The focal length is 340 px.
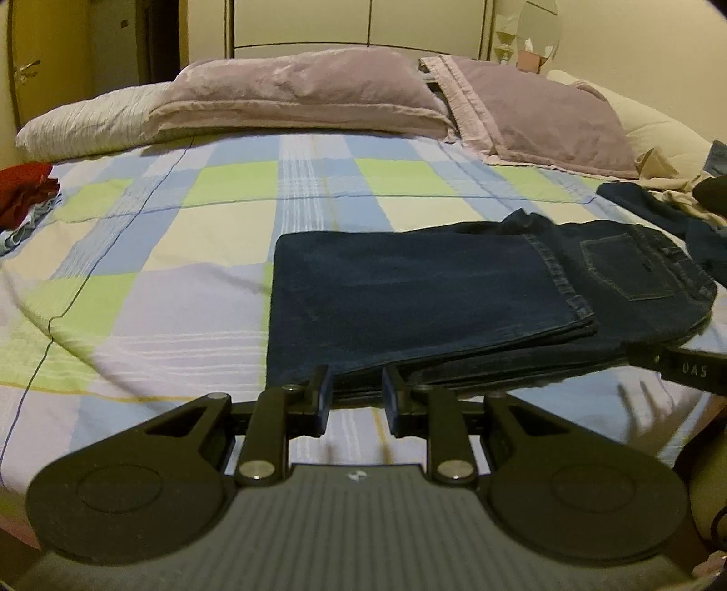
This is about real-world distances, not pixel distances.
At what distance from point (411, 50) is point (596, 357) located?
226.6cm

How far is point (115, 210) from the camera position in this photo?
0.440 m

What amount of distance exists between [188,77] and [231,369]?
743 mm

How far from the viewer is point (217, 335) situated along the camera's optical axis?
0.259 m

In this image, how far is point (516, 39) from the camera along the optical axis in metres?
1.513

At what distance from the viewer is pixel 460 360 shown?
224 mm

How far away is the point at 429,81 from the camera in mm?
831

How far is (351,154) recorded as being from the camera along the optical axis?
2.115ft

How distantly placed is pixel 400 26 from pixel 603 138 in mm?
1595

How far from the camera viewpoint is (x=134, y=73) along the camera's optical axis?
2.088 m

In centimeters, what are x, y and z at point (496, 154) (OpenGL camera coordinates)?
(33.1, 32.5, -71.3)

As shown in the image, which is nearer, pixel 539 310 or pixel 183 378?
pixel 183 378

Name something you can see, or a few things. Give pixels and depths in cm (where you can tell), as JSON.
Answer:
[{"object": "checked bedspread", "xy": [182, 218], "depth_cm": 41.9}, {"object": "dark jeans", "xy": [432, 291], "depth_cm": 27.6}, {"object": "red garment", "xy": [23, 191]}]

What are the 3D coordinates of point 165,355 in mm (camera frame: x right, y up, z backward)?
(-150, -49, -236)

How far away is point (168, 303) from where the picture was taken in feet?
0.929

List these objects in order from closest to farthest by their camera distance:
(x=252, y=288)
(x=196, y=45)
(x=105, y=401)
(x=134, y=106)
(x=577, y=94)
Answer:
(x=105, y=401)
(x=252, y=288)
(x=134, y=106)
(x=577, y=94)
(x=196, y=45)

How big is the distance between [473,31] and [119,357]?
2.571 m

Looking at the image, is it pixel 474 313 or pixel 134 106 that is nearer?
pixel 474 313
